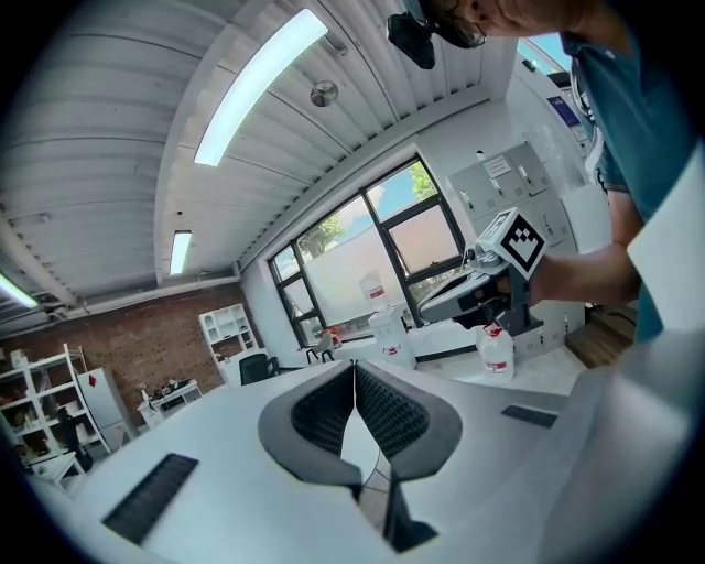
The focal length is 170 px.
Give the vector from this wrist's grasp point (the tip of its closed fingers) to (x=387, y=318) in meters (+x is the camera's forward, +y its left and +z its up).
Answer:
(1.988, -0.433, -0.492)

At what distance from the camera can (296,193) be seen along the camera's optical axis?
260.8 cm

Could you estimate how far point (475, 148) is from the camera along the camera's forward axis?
5.066 ft

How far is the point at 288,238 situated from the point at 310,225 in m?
0.580

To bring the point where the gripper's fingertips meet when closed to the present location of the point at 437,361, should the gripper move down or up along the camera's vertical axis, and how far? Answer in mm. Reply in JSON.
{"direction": "down", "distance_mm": 1177}

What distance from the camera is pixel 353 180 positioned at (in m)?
2.376

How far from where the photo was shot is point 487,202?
4.108ft

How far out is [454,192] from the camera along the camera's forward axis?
4.634 ft

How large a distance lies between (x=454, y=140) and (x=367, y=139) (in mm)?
1224

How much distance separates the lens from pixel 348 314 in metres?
3.296

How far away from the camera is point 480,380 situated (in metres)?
1.348

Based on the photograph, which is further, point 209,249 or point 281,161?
point 209,249

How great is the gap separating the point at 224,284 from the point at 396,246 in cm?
458.8

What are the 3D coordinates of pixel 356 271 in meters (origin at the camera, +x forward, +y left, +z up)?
(3.041, -0.052, 0.108)

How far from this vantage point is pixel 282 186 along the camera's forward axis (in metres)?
2.286

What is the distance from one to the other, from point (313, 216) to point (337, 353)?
268.2 cm

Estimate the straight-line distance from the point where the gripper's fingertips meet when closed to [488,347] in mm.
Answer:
1828

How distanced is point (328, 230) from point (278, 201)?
109.1 cm

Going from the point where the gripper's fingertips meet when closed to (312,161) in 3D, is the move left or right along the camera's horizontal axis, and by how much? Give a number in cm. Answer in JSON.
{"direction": "left", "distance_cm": 59.9}

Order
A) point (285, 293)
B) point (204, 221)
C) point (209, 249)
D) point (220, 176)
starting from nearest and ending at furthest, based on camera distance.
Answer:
point (220, 176)
point (204, 221)
point (209, 249)
point (285, 293)

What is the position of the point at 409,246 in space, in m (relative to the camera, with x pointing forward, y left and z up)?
(2.567, -0.901, 0.505)

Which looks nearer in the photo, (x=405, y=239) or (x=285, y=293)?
(x=405, y=239)

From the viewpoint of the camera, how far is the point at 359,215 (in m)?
2.822

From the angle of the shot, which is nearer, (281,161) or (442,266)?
(281,161)

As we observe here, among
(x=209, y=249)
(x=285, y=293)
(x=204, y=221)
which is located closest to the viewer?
(x=204, y=221)

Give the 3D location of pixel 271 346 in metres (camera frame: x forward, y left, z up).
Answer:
(4.185, 2.317, -1.960)

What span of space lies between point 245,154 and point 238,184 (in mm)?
501
